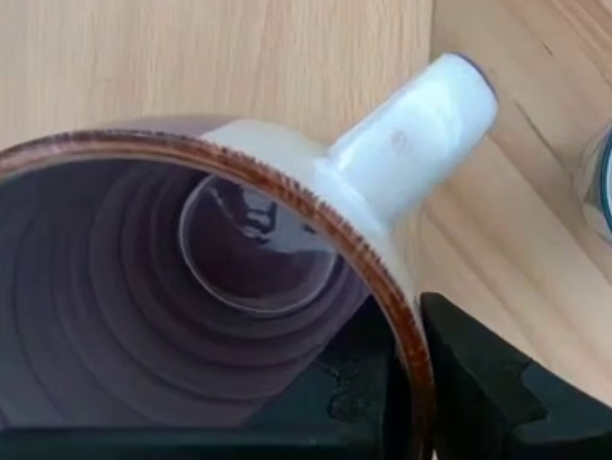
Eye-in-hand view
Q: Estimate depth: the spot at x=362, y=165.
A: 11.1cm
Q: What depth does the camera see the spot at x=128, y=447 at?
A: 3.6cm
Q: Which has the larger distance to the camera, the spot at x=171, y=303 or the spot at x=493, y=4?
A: the spot at x=493, y=4
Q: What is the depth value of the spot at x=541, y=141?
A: 29.7cm
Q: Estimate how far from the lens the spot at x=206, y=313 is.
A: 14.5cm
